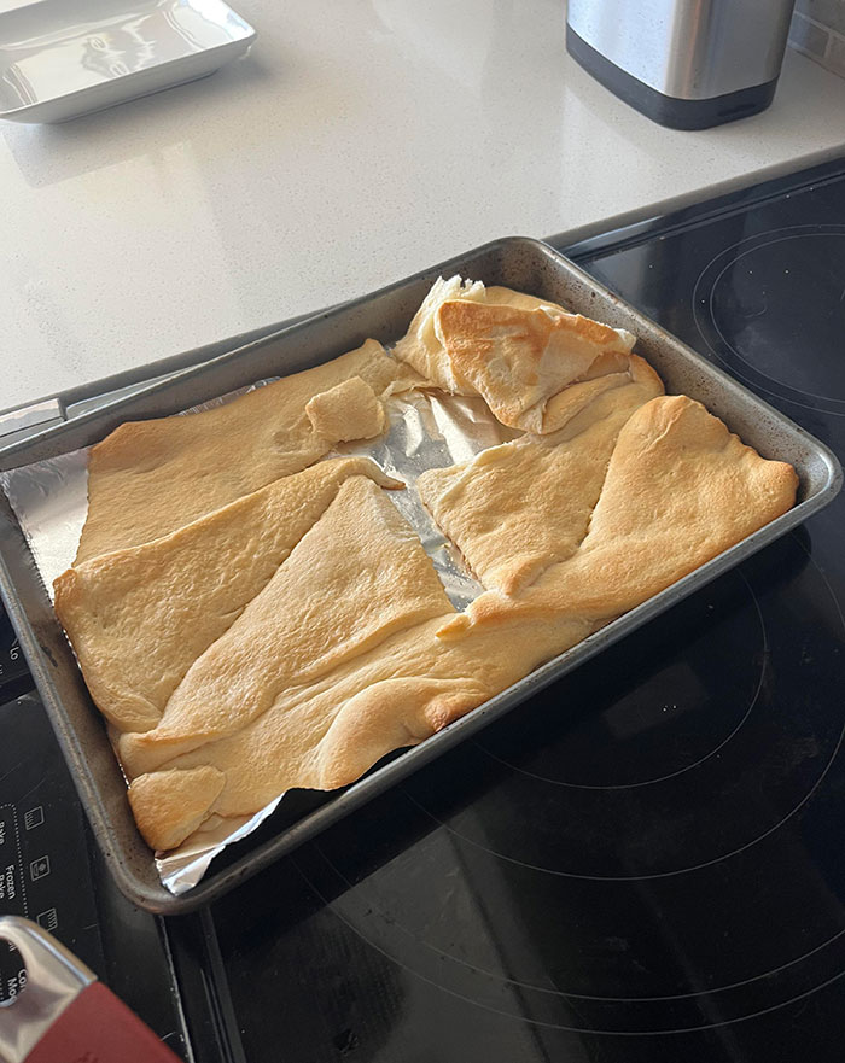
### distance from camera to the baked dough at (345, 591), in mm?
Relative to the camera, the baked dough at (345, 591) sits at a depth of 744 millimetres.

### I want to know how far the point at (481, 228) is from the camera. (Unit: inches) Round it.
Relative to the camera, the point at (481, 228) sits at a depth of 39 inches.

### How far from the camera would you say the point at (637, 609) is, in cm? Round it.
Seen from the camera, the point at (637, 609) lies at a depth of 70 centimetres.

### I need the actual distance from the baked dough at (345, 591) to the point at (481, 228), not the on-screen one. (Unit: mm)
The real-world distance between the baked dough at (345, 591) and the point at (481, 228) is approximately 362 millimetres.

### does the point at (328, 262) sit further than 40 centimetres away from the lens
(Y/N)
Y

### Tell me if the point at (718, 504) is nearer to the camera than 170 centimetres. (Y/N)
Y

